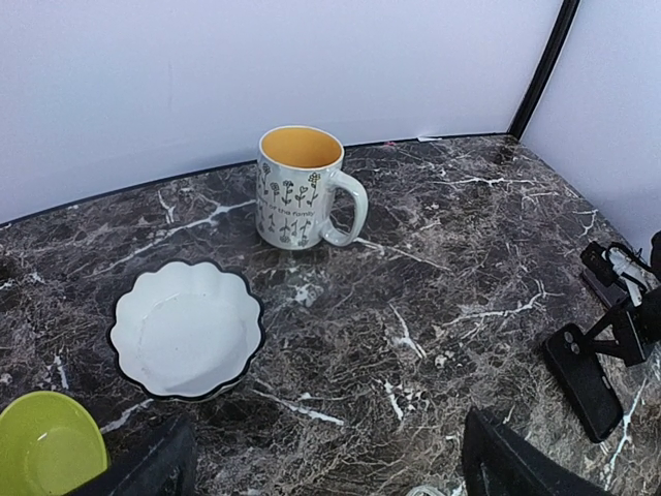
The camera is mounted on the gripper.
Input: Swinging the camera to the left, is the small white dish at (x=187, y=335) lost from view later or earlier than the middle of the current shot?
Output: later
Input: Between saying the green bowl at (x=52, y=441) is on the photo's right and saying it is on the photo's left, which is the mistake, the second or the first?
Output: the first
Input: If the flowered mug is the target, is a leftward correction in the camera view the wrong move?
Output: no
